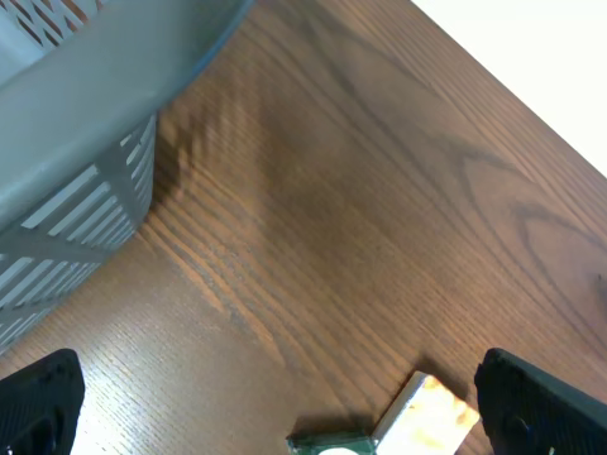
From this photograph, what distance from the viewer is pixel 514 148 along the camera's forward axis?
16.57 inches

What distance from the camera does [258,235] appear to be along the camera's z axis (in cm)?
34.5

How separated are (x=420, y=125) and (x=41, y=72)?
36.6 centimetres

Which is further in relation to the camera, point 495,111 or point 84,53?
point 495,111

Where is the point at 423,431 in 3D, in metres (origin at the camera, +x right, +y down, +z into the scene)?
(0.091, 0.156, 0.319)

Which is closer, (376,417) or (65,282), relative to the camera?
(65,282)

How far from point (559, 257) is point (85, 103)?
443 mm

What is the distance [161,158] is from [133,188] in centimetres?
16.7

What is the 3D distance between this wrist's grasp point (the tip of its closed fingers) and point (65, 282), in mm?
187

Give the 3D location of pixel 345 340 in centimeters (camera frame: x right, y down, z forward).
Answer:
(3.5, 9.5, 34.7)

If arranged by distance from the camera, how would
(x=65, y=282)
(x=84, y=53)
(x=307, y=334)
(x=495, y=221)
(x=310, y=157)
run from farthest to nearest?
1. (x=495, y=221)
2. (x=310, y=157)
3. (x=307, y=334)
4. (x=65, y=282)
5. (x=84, y=53)

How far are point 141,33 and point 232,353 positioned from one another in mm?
277

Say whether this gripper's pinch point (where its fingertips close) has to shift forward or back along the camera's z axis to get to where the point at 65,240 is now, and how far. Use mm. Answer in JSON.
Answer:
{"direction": "forward", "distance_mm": 60}

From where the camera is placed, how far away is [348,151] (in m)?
0.38

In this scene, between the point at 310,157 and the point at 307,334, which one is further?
the point at 310,157

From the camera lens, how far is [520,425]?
0.08m

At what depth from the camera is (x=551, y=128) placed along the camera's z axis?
436mm

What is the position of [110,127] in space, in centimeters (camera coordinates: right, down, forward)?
(-4.0, -2.1, 8.3)

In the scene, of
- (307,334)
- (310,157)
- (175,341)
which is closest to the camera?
(175,341)

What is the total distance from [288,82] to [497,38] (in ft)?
0.68

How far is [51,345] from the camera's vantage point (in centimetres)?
29.2

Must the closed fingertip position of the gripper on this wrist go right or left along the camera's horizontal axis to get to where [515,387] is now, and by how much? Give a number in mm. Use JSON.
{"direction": "right", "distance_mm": 47}

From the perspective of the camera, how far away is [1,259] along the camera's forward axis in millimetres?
116

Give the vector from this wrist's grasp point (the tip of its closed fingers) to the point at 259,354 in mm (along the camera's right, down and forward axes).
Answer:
(-28, 68, 233)

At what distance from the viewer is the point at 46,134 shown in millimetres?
78

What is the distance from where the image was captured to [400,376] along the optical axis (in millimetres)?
352

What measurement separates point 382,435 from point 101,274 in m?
0.25
